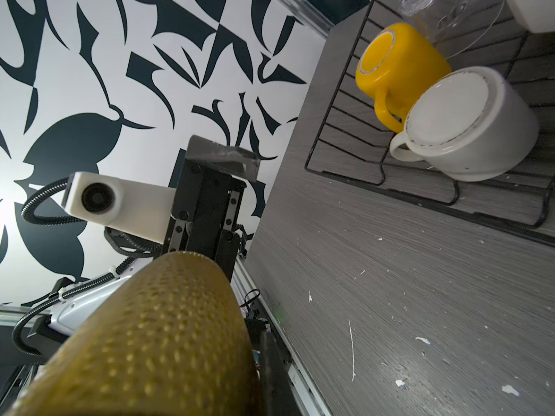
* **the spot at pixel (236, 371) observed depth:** 2.7 inches
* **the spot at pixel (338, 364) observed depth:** 15.0 inches
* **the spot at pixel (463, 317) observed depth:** 10.9 inches
